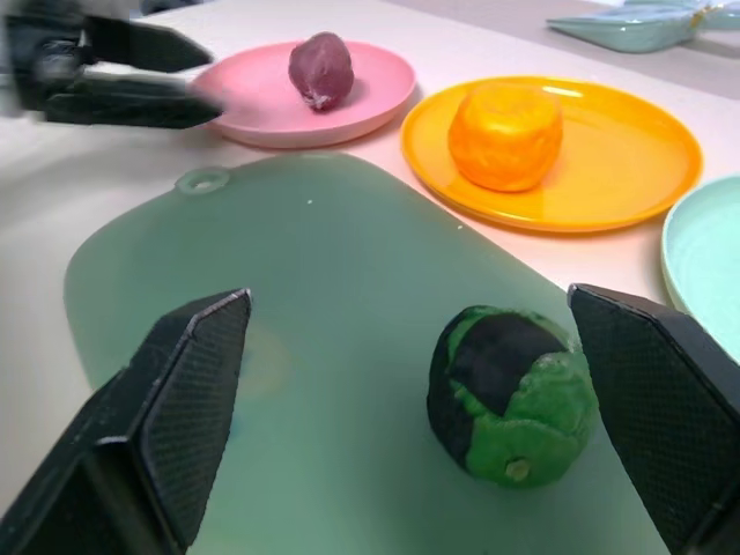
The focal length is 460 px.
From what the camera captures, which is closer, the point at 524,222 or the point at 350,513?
the point at 350,513

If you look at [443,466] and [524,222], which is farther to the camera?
[524,222]

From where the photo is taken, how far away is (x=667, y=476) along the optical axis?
6.8 cm

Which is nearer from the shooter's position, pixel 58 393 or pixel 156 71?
pixel 58 393

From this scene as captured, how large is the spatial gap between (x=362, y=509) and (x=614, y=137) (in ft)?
1.017

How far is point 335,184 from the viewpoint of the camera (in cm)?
31.4

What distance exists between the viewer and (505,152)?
27.5 cm

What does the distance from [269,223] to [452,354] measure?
168 mm

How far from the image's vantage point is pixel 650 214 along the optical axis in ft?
0.826

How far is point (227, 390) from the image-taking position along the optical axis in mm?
84

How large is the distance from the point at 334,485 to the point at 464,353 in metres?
0.071

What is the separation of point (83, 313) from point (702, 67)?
0.536 metres

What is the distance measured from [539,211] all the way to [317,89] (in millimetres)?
203

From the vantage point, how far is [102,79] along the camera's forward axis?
0.267 metres

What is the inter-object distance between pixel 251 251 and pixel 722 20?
0.525 metres

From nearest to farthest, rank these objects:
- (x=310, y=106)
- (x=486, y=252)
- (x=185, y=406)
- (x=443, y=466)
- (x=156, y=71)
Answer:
(x=185, y=406) < (x=443, y=466) < (x=486, y=252) < (x=156, y=71) < (x=310, y=106)

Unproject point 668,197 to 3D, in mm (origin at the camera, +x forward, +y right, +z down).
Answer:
(265, 178, -47)

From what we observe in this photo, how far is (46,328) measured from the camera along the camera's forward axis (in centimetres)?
23.7

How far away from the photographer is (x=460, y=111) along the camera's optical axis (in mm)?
289

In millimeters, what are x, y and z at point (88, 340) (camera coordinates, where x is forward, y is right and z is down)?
(229, -139, 32)

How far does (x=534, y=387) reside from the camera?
142 millimetres

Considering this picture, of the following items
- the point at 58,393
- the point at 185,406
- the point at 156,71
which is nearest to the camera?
the point at 185,406

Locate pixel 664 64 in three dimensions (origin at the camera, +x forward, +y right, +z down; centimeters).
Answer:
(42.7, 28.2, -20.0)
